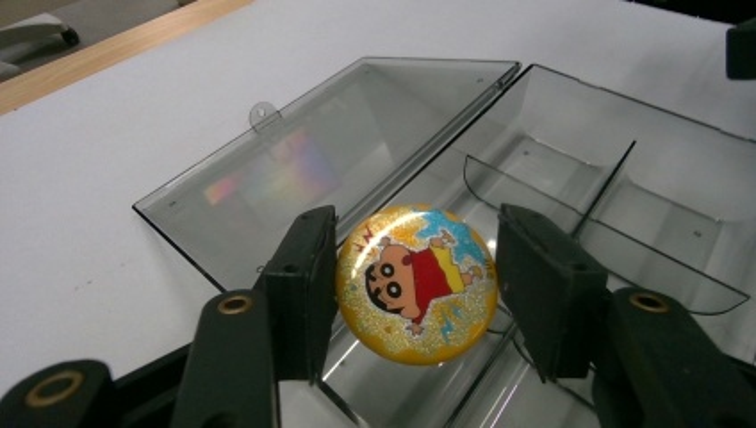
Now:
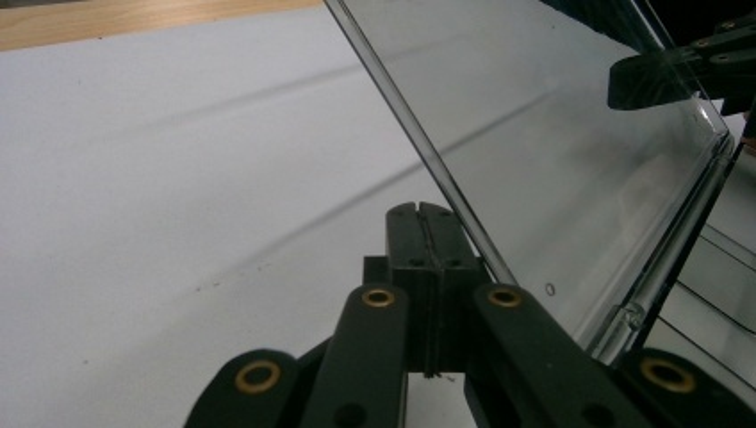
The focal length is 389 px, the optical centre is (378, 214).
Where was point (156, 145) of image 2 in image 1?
[55, 188]
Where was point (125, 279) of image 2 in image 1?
[26, 291]
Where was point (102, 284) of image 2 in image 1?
[9, 298]
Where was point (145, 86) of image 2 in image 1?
[50, 141]
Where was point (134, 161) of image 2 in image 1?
[38, 204]
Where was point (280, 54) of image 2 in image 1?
[164, 82]
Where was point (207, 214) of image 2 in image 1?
[89, 233]
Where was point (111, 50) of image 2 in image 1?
[25, 117]
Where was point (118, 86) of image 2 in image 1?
[29, 146]
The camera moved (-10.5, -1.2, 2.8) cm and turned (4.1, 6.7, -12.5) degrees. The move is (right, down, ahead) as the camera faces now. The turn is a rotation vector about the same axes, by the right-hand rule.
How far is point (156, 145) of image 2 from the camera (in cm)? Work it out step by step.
Match in image 1: (55, 188)
Lens distortion: small
With the camera's turn undone = (55, 188) rotated by (-4.1, -6.7, 12.5) degrees = (-14, 133)
Shift in x = -14 − 156 = -170 px
Pixels from centre = -14 − 378 = -392 px
Depth = (focal length × move right − pixels from centre × move ahead) ÷ shift = (389 × (-10.5) − (-392) × 2.8) ÷ (-170) = (-4084.5 − (-1097.6)) ÷ (-170) = -2986.9 ÷ (-170) = 17.6 cm
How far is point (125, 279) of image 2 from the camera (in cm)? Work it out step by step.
Match in image 1: (26, 291)
Lens distortion: small
With the camera's turn undone = (26, 291) rotated by (-4.1, -6.7, 12.5) degrees = (-85, 237)
Shift in x = -85 − 125 = -210 px
Pixels from centre = -85 − 378 = -463 px
Depth = (focal length × move right − pixels from centre × move ahead) ÷ shift = (389 × (-10.5) − (-463) × 2.8) ÷ (-210) = (-4084.5 − (-1296.4)) ÷ (-210) = -2788.1 ÷ (-210) = 13.3 cm
